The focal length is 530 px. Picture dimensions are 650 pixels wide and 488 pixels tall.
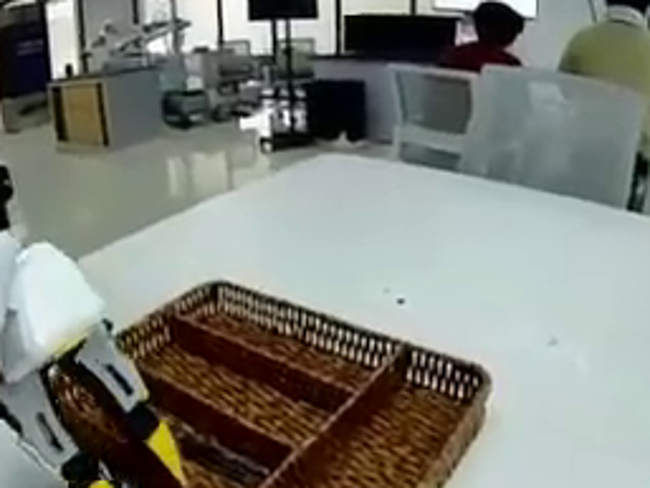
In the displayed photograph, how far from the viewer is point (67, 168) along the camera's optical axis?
14.874ft

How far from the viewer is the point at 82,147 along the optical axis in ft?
16.798

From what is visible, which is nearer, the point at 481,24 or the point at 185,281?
the point at 185,281

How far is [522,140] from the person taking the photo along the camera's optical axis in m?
1.211

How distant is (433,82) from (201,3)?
16.422 feet

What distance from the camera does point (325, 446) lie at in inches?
16.10

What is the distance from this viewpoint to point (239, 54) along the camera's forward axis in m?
5.647

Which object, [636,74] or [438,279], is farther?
[636,74]

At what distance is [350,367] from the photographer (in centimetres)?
54.2

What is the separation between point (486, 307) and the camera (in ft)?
2.160

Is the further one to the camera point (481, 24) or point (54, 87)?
point (54, 87)

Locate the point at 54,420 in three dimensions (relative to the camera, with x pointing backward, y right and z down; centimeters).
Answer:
(-28.7, -16.9, 10.7)

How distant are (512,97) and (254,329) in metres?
0.954

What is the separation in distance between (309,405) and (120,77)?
5084 mm

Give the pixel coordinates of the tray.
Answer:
(413, 446)

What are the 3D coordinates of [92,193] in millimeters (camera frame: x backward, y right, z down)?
(-3769, -1755, -415)

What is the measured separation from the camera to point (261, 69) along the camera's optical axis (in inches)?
223.05

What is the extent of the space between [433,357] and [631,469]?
0.219 meters
